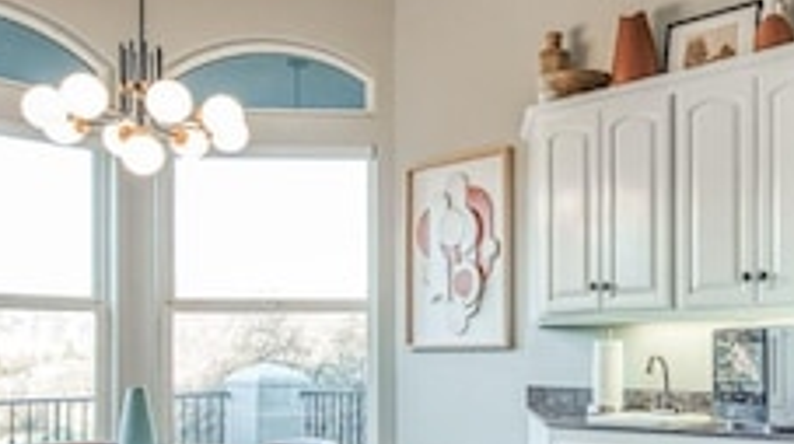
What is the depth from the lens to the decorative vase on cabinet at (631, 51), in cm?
401.2
